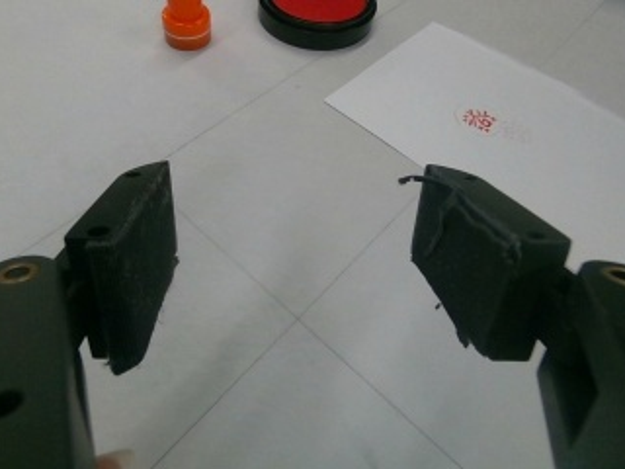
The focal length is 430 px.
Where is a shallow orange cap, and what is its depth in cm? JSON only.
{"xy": [188, 34], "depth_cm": 22.4}
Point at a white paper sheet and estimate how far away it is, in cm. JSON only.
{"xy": [473, 114], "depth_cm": 21.6}
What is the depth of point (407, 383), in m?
0.143
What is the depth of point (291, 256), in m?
0.166
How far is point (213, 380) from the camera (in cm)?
14.0
